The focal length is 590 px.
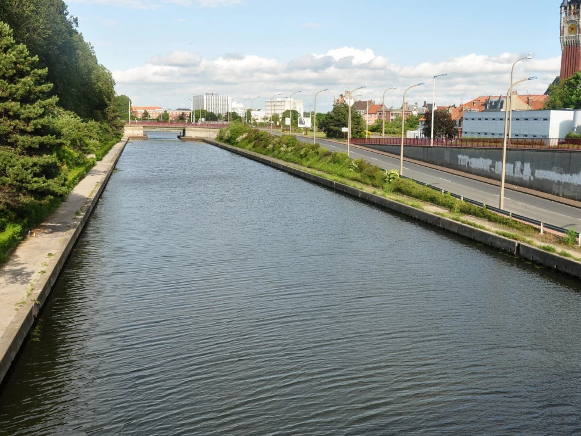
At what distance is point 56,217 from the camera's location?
33.0m

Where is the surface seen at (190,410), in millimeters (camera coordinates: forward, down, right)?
(13479, 4312, -2236)

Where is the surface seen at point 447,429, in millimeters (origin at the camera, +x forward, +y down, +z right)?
(12888, 4580, 3409)

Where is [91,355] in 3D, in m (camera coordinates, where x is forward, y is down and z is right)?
(16.55, 3.77, -5.46)

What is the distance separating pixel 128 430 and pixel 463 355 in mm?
9335

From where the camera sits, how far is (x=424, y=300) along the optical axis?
21.9 m

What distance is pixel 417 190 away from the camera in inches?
1742

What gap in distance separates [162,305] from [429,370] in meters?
9.45

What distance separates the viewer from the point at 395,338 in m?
18.0

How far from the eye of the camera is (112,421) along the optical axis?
13005 mm

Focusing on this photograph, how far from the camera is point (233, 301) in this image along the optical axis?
21.2m

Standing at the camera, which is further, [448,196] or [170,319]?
[448,196]

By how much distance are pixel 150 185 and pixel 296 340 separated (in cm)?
4143

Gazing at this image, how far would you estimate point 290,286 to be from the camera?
23065 mm

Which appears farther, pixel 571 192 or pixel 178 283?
pixel 571 192

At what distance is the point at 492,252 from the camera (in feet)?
98.7

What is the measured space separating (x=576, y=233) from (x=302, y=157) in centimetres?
4876

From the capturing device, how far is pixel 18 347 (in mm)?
16090

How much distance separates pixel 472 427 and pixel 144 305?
11843mm

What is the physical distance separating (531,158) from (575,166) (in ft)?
18.4

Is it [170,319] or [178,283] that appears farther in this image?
[178,283]

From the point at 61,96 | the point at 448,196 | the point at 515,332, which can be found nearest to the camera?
the point at 515,332

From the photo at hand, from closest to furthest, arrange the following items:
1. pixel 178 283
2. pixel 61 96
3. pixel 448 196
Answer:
pixel 178 283 → pixel 448 196 → pixel 61 96
